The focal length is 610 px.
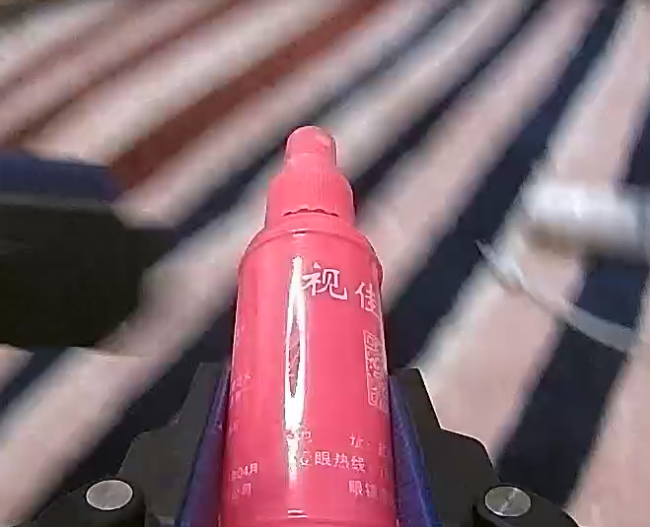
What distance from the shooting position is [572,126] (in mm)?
333

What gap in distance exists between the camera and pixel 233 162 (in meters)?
0.364

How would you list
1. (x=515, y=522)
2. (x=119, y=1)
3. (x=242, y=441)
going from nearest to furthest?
(x=515, y=522), (x=242, y=441), (x=119, y=1)

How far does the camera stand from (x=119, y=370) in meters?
0.255

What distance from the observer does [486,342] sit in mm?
235

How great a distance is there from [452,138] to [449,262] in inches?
4.10

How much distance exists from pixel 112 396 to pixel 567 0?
49.1 centimetres

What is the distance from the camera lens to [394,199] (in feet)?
1.021

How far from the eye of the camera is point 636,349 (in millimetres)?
215

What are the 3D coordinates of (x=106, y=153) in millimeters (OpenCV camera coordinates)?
(-154, -77, 404)

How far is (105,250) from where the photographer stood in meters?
0.068

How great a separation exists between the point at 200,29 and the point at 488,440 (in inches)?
19.44

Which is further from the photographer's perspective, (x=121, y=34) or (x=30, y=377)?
(x=121, y=34)

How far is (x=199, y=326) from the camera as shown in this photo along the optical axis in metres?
0.267

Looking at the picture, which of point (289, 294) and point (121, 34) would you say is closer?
point (289, 294)

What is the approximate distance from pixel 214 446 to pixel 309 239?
43mm

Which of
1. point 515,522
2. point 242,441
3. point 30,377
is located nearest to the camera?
point 515,522

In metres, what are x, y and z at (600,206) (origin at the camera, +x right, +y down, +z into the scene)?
(0.122, -0.024, 0.250)

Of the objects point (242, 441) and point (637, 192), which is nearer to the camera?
point (242, 441)

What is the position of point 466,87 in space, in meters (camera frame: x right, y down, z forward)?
(0.096, -0.118, 0.390)

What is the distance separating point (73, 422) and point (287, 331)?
17.4 cm

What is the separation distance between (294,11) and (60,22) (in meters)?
0.369

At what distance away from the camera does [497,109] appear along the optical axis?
36.1 cm
